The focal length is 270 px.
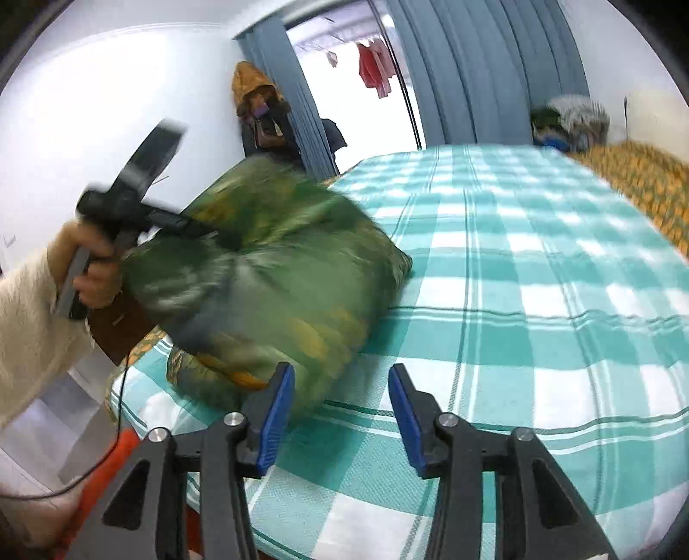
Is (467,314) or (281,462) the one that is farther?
(467,314)

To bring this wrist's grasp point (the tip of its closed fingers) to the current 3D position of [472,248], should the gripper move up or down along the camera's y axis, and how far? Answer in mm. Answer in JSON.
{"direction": "up", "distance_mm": 127}

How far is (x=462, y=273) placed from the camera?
388mm

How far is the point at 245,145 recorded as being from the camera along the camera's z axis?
2.12m

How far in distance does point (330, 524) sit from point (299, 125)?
9.274 ft

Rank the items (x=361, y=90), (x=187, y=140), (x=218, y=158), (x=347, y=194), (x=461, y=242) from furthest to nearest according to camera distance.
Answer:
1. (x=361, y=90)
2. (x=218, y=158)
3. (x=187, y=140)
4. (x=347, y=194)
5. (x=461, y=242)

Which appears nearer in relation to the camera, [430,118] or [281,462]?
[281,462]

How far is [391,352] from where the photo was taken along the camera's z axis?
304 millimetres

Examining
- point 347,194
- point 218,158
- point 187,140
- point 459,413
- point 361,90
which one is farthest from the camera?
point 361,90

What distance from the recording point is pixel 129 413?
30.7 centimetres

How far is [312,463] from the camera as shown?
0.702ft

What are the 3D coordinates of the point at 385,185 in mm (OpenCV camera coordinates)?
(168, -421, 917)

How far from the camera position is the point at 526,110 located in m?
1.31

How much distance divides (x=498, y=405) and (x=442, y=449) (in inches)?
7.68

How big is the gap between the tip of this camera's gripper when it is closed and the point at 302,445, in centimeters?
15.6

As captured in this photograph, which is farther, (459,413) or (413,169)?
(413,169)

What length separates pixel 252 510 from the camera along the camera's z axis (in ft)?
0.59

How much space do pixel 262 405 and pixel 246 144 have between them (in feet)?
8.73

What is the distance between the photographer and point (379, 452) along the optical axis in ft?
0.69

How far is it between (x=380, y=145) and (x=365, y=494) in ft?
11.56

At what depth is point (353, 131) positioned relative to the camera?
302.9 centimetres

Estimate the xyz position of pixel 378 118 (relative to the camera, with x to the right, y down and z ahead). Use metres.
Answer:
(0.498, -2.357, 2.885)

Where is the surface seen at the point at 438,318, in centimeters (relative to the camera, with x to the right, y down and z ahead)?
(12.7, 2.8, 32.6)

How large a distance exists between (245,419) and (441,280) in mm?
371

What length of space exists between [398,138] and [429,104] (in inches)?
42.26

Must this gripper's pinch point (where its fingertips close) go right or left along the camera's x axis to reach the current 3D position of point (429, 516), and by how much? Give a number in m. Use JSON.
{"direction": "right", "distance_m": 0.069}

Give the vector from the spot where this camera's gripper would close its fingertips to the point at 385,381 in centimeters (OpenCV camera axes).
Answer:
(4.8, 5.4, 14.4)
